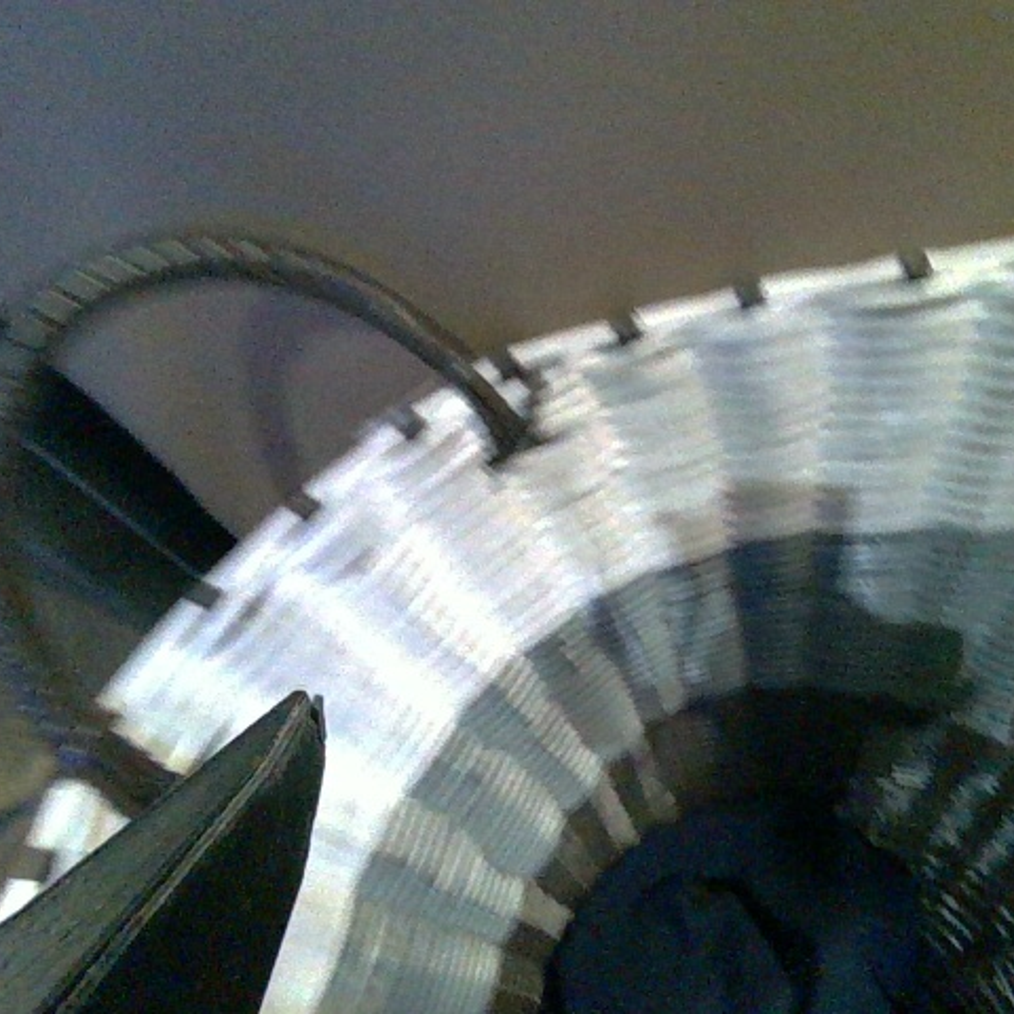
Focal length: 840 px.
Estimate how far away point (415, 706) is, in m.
0.288
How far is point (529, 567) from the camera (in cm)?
29.1
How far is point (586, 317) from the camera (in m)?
0.239
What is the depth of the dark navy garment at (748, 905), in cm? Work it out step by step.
True size ≈ 17.0 cm
Opposite edges: (577, 905), (913, 905)
Size in the image = 913 − 577 = 336 px
Distance from the camera = focal length × true size ÷ size in the image = 840 × 17.0 ÷ 336 = 42.5 cm
